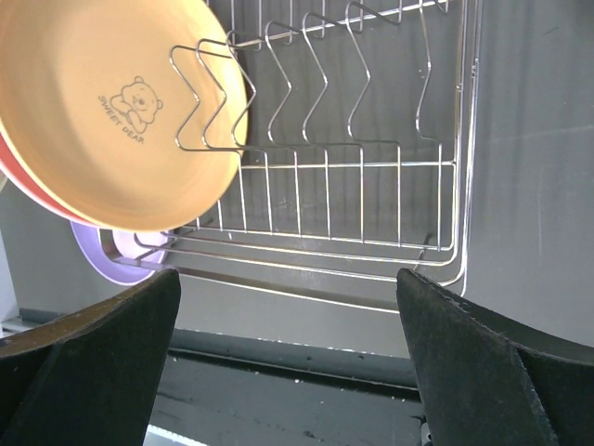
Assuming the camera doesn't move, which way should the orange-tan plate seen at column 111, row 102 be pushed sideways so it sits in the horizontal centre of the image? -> right
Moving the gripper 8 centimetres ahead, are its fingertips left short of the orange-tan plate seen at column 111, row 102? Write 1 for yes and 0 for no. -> 1
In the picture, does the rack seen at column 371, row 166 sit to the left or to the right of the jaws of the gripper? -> right
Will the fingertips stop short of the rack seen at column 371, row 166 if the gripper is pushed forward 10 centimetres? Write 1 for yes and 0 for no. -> 1
